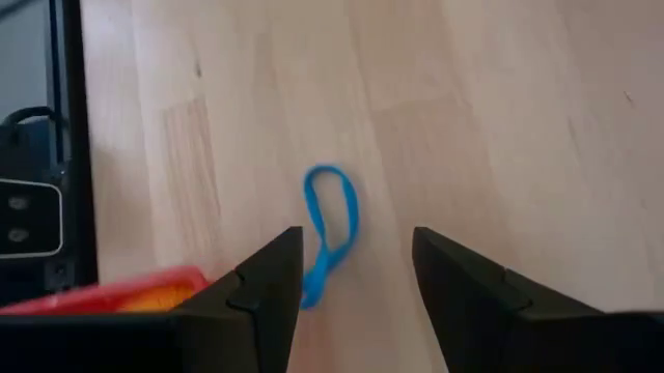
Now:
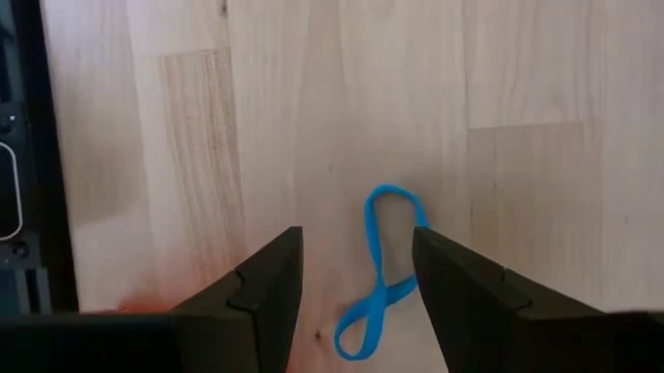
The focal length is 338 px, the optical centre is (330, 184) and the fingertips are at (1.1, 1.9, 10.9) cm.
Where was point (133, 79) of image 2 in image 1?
[142, 129]
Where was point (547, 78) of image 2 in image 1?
[422, 69]
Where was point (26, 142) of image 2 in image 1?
[70, 185]
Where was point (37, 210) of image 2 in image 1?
[74, 236]
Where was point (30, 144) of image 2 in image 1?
[72, 185]
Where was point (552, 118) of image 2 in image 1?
[432, 96]
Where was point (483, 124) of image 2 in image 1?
[383, 107]
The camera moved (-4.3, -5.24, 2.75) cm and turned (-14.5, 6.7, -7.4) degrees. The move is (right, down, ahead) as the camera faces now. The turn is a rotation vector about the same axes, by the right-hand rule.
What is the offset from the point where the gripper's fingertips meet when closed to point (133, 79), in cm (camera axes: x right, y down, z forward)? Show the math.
Same point in image 1: (142, 129)
Lens distortion: small
Without the rotation = (142, 129) rotated by (14.5, -6.7, 7.4) degrees = (82, -5)
Shift in y = -5 - 79 = -84 px
Pixels from centre = -5 - 184 = -189 px
Depth = (focal length * move down - pixels from centre * move ahead) / shift = (338 * (-5.24) - (-189) * 2.75) / (-84) = (-1771.12 - (-519.75)) / (-84) = -1251.37 / (-84) = 14.9 cm
Right of the camera = (x - centre x) * depth / focal length = (133 - 330) * 14.9 / 338 = -8.7 cm
Down from the camera = (y - centre y) * depth / focal length = (79 - 184) * 14.9 / 338 = -4.6 cm
Offset = (right, down, depth) - fingertips = (-8.7, -4.6, 14.9) - (1.1, 1.9, 10.9) = (-9.8, -6.5, 4.0) cm
Between the fingers? no
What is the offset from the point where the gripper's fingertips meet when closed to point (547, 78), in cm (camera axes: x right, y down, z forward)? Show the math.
Same point in image 1: (422, 69)
Lens distortion: small
Without the rotation = (422, 69) rotated by (14.5, -6.7, 7.4) degrees = (410, -20)
Shift in x = 410 - 547 = -137 px
Pixels from centre = 410 - 330 = 80 px
Depth = (focal length * move right - pixels from centre * move ahead) / shift = (338 * (-4.3) - 80 * 2.75) / (-137) = (-1453.4 - 220) / (-137) = -1673.4 / (-137) = 12.2 cm
Right of the camera = (x - centre x) * depth / focal length = (547 - 330) * 12.2 / 338 = 7.8 cm
Down from the camera = (y - centre y) * depth / focal length = (78 - 184) * 12.2 / 338 = -3.8 cm
Offset = (right, down, depth) - fingertips = (7.8, -3.8, 12.2) - (1.1, 1.9, 10.9) = (6.7, -5.7, 1.3) cm
Between the fingers? no
